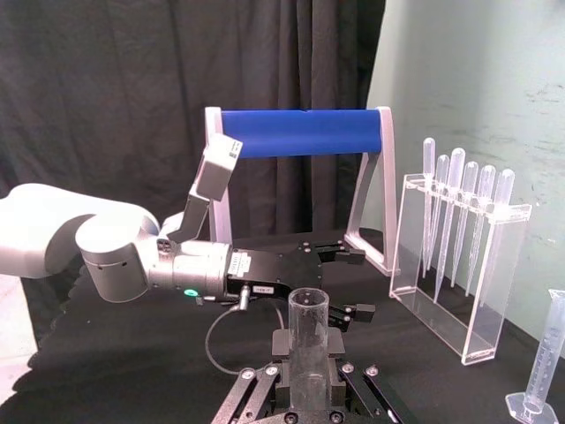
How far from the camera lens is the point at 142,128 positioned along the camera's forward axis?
1.107m

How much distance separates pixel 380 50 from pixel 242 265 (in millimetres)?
1170

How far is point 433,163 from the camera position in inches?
18.07

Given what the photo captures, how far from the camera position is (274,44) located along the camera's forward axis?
1006 mm

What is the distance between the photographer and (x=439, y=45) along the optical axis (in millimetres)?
958

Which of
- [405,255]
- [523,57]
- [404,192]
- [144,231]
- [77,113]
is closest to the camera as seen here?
[144,231]

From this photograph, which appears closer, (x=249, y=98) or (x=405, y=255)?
(x=405, y=255)

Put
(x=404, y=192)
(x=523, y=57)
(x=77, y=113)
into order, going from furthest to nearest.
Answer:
(x=77, y=113), (x=523, y=57), (x=404, y=192)

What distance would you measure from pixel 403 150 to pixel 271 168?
457 mm

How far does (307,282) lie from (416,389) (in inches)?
6.59

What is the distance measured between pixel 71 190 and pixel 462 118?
1193 mm

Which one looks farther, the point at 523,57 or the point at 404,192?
the point at 523,57

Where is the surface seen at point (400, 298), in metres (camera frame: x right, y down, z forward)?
(0.175, 0.123, 0.530)

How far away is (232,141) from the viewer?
28.4 cm

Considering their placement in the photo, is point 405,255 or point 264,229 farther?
point 264,229

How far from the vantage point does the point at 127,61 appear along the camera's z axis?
1039 mm

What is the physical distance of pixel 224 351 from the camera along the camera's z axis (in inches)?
16.71

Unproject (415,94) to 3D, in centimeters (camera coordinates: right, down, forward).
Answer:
(40.6, -38.7, 108.4)

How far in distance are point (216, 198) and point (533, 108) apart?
733mm

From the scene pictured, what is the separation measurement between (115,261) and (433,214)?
1.302ft

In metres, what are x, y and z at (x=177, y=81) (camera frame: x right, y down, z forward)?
(-0.338, -0.426, 1.085)

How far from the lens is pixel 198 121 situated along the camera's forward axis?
1.134m

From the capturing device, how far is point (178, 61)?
1.068m
